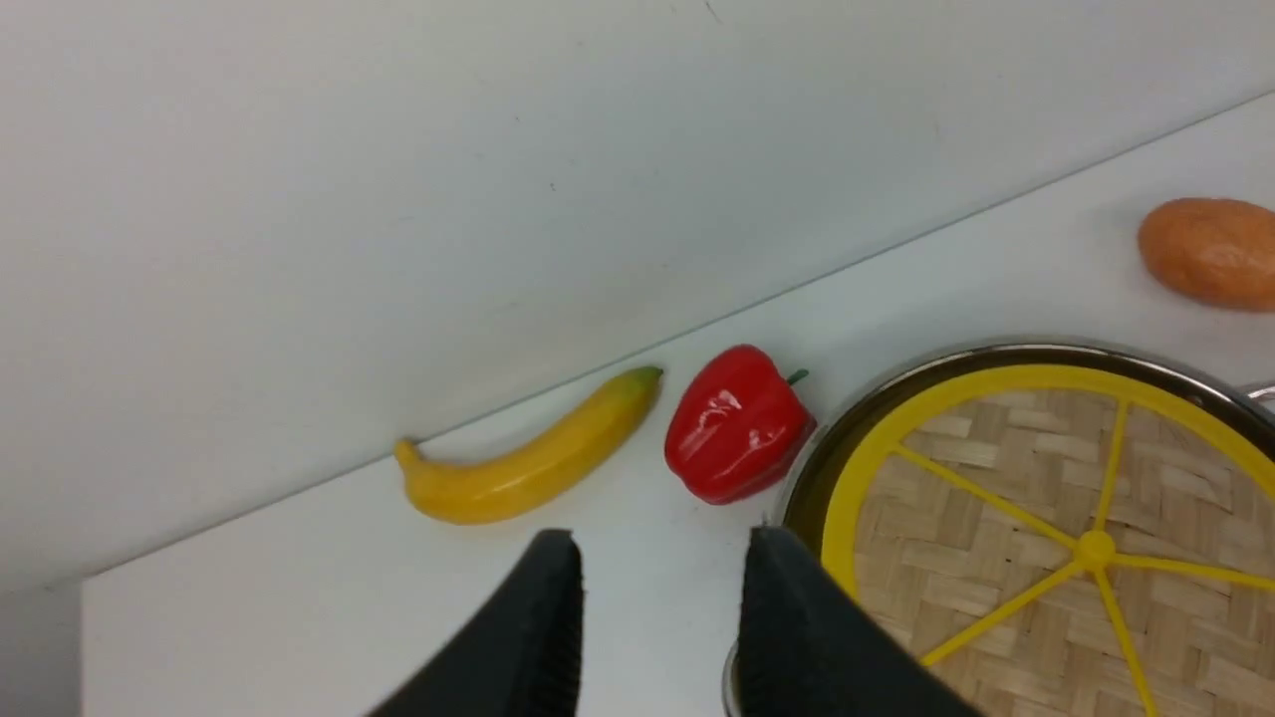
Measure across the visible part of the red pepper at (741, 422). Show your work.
Actual span ~ 8.4 cm
Opposite edges: (680, 477), (789, 381)
Span in the image = sqrt((789 - 680)**2 + (477 - 381)**2) = 145 px
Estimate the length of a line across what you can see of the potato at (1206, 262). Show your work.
Actual span ~ 6.2 cm
Opposite edges: (1206, 198), (1206, 302)
Span in the image = 302 - 198 = 104 px
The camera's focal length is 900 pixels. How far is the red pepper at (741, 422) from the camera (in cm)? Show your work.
Distance = focal length * actual span / span in the image = 900 * 8.4 / 145 = 52.1 cm
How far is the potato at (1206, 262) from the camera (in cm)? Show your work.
Distance = focal length * actual span / span in the image = 900 * 6.2 / 104 = 53.7 cm
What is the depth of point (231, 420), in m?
0.548
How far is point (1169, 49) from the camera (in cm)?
56.6
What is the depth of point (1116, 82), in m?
0.575
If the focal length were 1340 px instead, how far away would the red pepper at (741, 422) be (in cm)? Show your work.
Distance = focal length * actual span / span in the image = 1340 * 8.4 / 145 = 77.6 cm
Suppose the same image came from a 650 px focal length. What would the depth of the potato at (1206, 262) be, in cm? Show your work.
Distance = focal length * actual span / span in the image = 650 * 6.2 / 104 = 38.8 cm
